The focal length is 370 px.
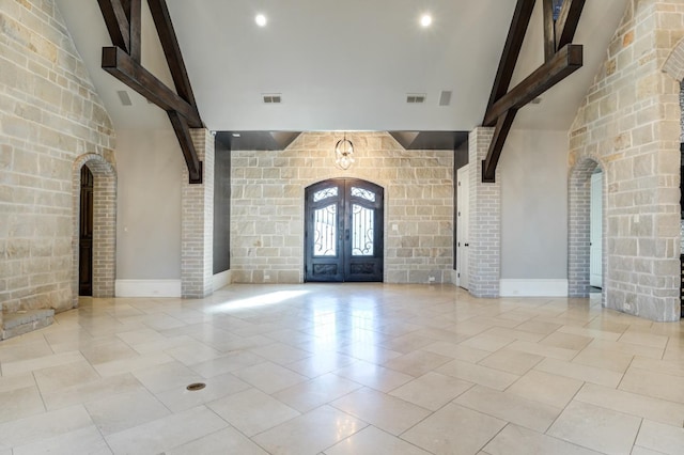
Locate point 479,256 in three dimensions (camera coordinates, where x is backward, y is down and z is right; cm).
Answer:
(-648, 52, 243)

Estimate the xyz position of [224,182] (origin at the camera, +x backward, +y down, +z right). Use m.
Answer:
(-7.86, -0.97, -2.51)

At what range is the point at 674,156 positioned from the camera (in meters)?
4.66

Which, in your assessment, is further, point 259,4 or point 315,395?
point 259,4

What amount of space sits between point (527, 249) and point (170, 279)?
21.1 feet

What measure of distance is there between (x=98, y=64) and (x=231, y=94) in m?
1.94

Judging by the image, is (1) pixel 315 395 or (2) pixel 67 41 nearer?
(1) pixel 315 395

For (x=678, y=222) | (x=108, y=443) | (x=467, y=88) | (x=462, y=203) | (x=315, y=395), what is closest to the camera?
(x=108, y=443)

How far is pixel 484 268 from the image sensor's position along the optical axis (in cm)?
646

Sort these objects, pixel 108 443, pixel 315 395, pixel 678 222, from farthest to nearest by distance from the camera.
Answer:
pixel 678 222, pixel 315 395, pixel 108 443

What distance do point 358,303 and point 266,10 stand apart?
448 centimetres

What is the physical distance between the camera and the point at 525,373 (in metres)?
3.05

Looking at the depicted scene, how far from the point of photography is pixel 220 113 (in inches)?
250

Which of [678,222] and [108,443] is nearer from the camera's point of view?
[108,443]

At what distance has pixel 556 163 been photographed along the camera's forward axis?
659cm

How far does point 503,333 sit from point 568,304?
7.86 ft

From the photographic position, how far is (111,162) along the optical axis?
21.0 feet

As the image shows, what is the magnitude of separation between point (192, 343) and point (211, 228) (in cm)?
329

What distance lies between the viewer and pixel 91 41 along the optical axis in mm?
5336

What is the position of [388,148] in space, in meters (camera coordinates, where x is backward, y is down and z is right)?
(-8.22, -1.76, 1.04)

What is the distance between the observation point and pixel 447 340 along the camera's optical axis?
3.98m

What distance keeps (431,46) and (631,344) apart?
446 centimetres

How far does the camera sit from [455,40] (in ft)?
17.1
